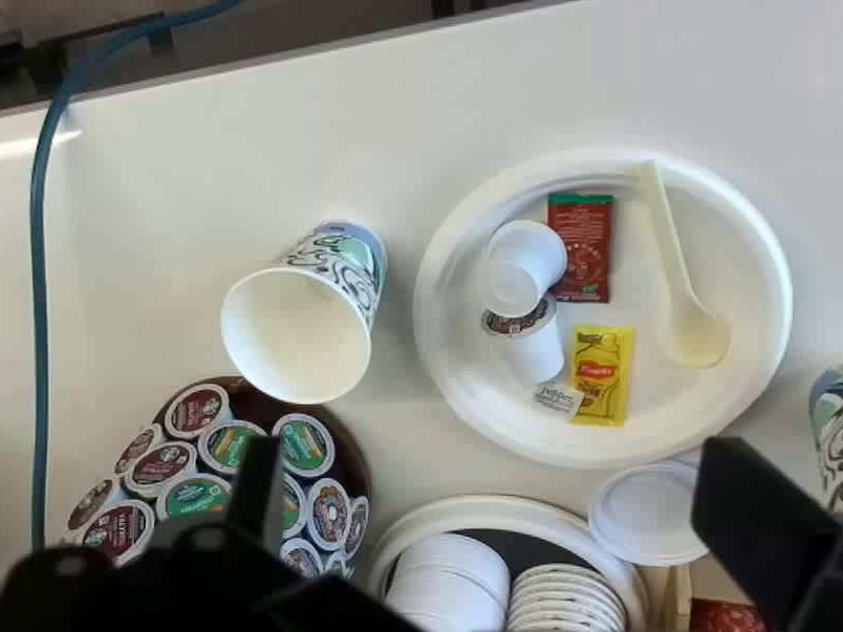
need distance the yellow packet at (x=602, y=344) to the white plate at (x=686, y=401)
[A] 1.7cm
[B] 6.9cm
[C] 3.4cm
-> [B]
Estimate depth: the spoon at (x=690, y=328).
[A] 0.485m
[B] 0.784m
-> [A]
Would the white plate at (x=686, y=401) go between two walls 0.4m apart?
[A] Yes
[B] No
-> [A]
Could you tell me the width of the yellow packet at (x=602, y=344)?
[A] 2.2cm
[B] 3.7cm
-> [B]
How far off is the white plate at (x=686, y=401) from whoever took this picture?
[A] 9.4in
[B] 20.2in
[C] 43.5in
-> [B]
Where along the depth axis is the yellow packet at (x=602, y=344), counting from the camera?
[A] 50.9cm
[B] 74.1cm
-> [A]
